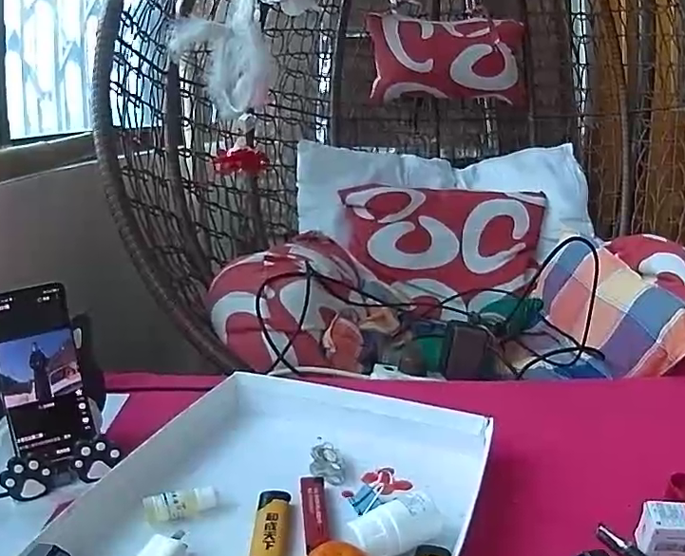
proximity winner the spot at (216,20) vs the spot at (616,146): The spot at (216,20).
the spot at (211,302) range from camera: 28.1 inches.
range to the spot at (138,525): 15.2 inches.
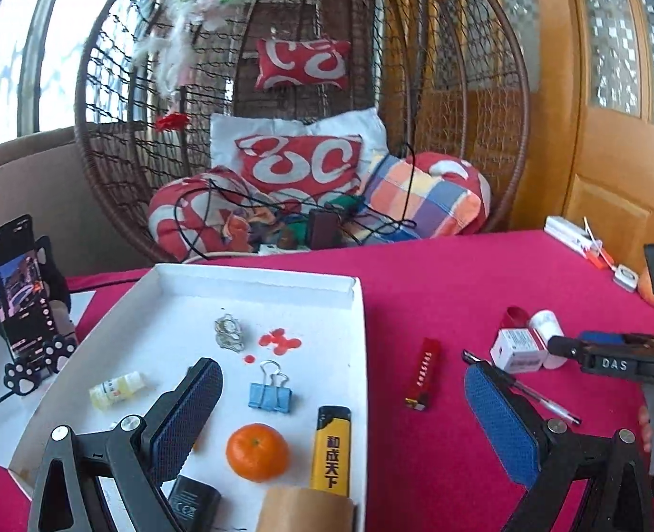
proximity winner the spot at (199,114) vs the spot at (414,337): The spot at (414,337).
the spot at (558,184) range from camera: 21.9 inches.
range to the spot at (159,258): 16.0 inches.
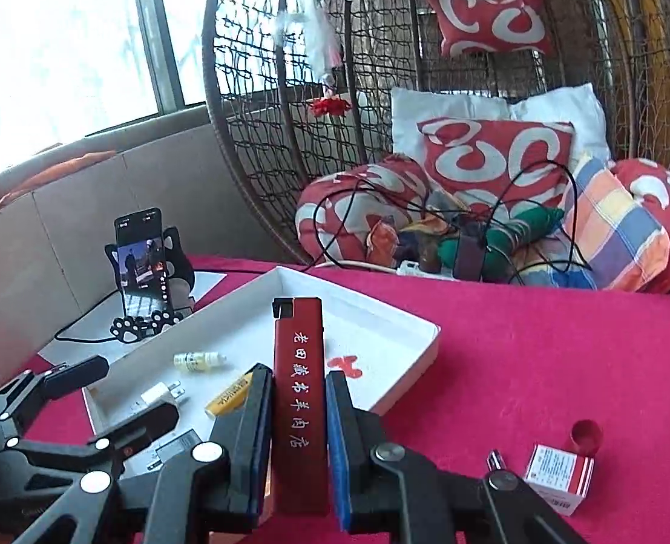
proximity winner the spot at (3,186) vs the spot at (289,203): The spot at (3,186).
the spot at (439,253) range from camera: 20.9 inches.
range to the spot at (16,111): 20.2 inches.
